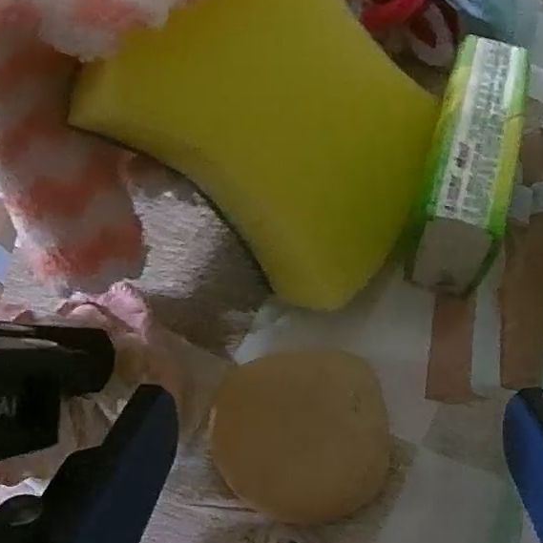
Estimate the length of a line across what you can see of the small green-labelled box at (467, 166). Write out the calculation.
Real span ≈ 2.2 cm
Edge pixels: (431, 158), (517, 177)
Span in pixels = √((517 − 431)² + (177 − 158)²) = 88 px
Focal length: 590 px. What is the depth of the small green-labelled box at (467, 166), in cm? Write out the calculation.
Distance from the camera = focal length × real span ÷ span in pixels = 590 × 2.2 ÷ 88 = 14.8 cm
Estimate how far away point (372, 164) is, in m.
0.157
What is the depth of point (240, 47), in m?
0.124
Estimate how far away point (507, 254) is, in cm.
18.4
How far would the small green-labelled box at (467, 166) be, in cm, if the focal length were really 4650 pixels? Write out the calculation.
Distance from the camera = focal length × real span ÷ span in pixels = 4650 × 2.2 ÷ 88 = 116.2 cm
